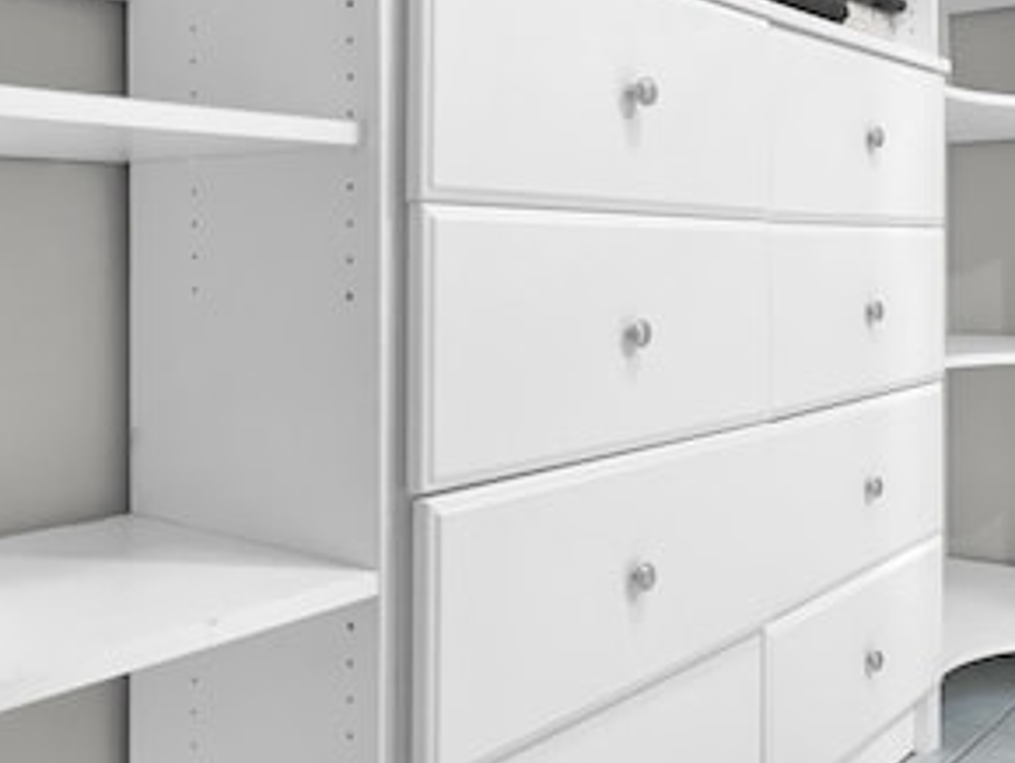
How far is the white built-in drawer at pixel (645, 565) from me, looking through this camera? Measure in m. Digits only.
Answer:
1.586
